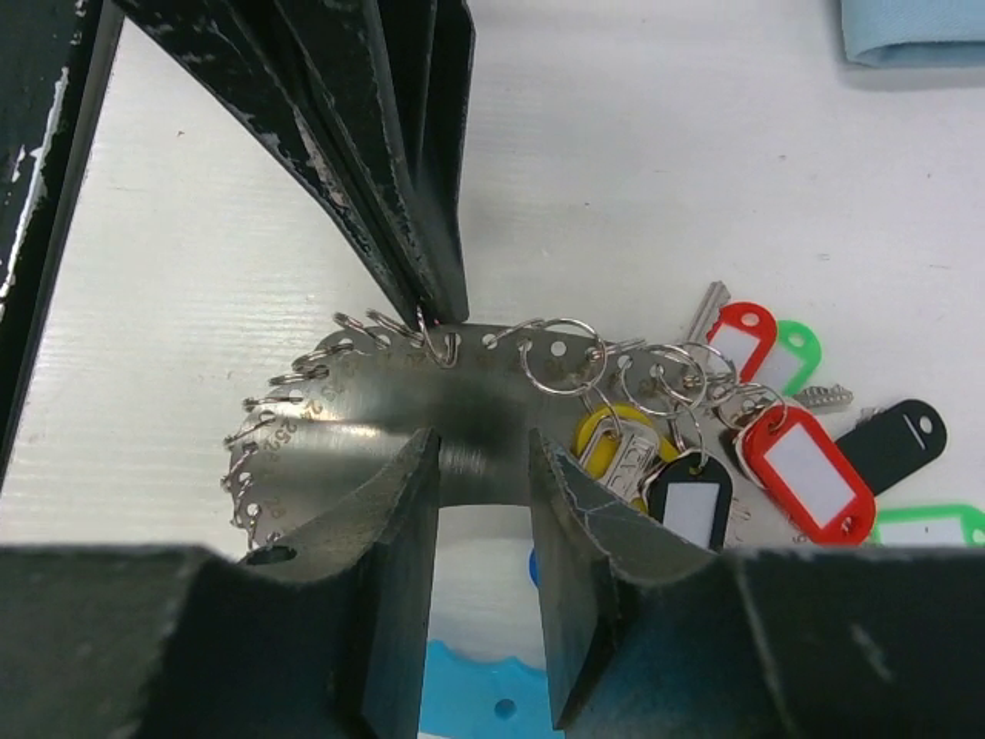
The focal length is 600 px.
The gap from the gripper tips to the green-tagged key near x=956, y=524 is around 16.9 cm.
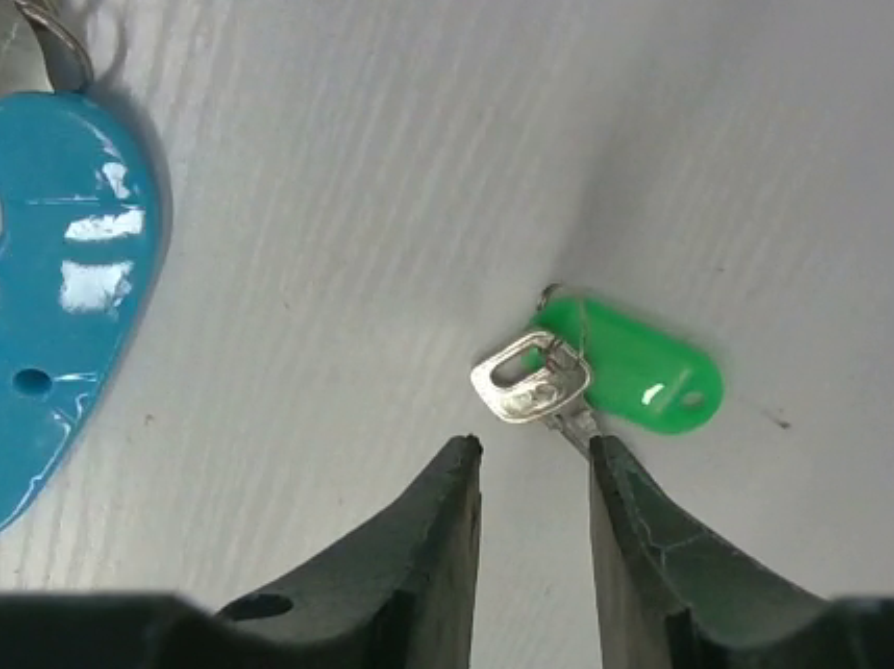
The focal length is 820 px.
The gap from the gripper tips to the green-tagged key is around 4.2 cm.
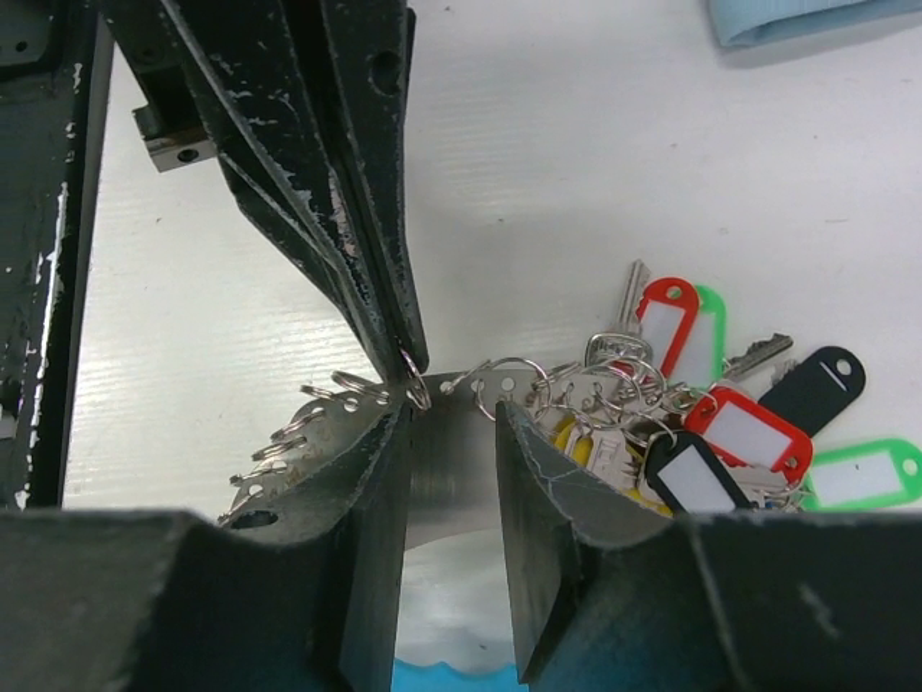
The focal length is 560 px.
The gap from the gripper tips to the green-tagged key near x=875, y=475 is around 16.0 cm.
